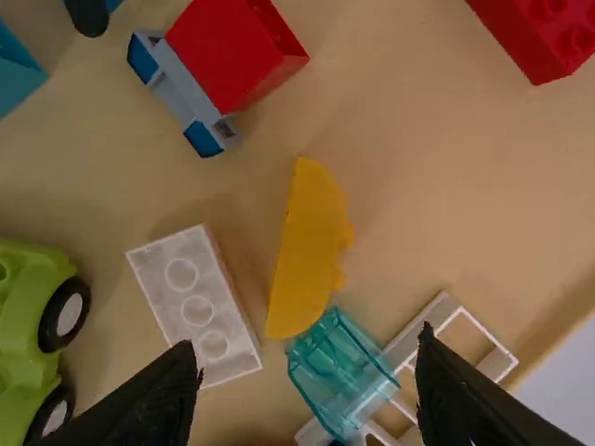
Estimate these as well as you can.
Q1. To shove the green car toward the middle of the image, which side of it do you press on, left or right?
A1. Left

Q2. Loading items starting from the right side of the image, is the green car loaded before or after the white block at (x=178, y=268)?
A2. After

Q3. Which sideways error, right or left from the camera's view, does the white block at (x=178, y=268) have when the gripper is the reference?
A3. Left

Q4. If the image is covered over from the bottom upward, is the yellow curved block at (x=317, y=229) hidden before the green car?
A4. No

Q5. If the photo were a map with north at the top, would the green car be south of the yellow curved block at (x=317, y=229)?
A5. Yes

